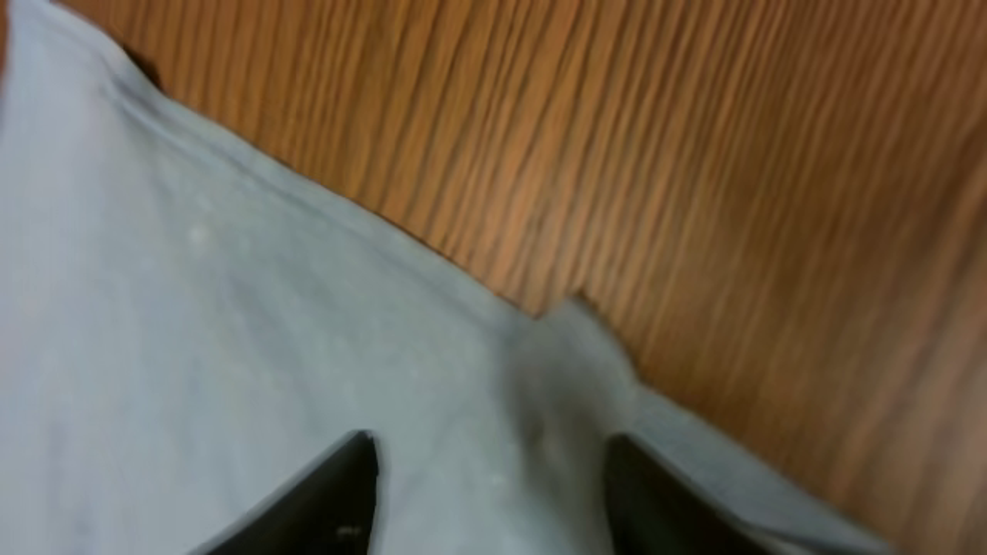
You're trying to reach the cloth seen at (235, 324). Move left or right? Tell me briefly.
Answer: Left, that's it.
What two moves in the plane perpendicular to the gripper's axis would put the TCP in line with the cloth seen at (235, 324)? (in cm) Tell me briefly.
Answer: You'd move 9.8 cm left and 2.5 cm down.
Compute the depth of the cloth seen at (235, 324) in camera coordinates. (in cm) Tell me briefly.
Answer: I'd say 19.1 cm.
